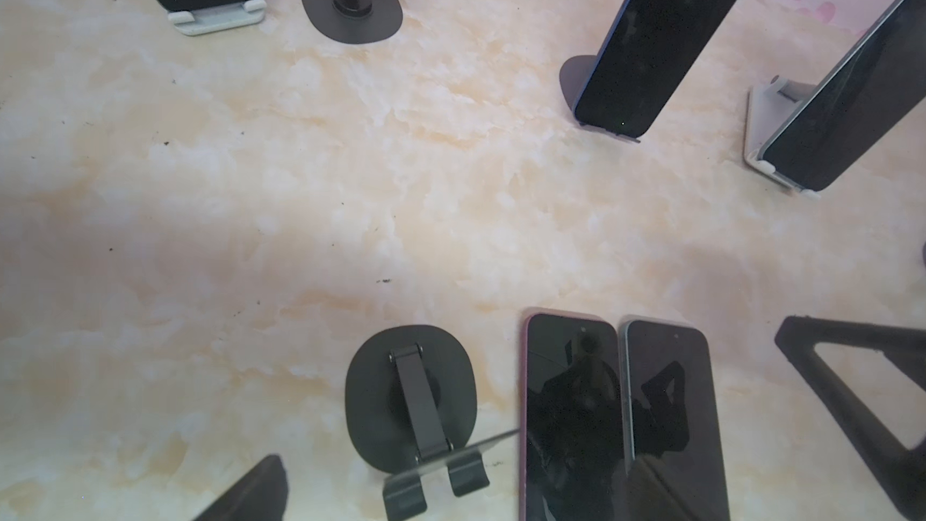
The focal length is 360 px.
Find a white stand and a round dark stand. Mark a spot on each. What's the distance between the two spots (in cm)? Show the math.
White stand: pixel (237, 14), depth ~ 27.5 cm
Round dark stand: pixel (352, 10), depth ~ 30.5 cm
Offset in the image plane ~ 8.2 cm
Depth offset = 30.5 - 27.5 = 3.0 cm
Total distance = sqrt(offset in the image plane**2 + depth offset**2) = sqrt(8.2**2 + 3.0**2) = 8.7 cm
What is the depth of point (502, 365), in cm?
24.7
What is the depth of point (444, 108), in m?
0.303
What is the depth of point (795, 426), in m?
0.283
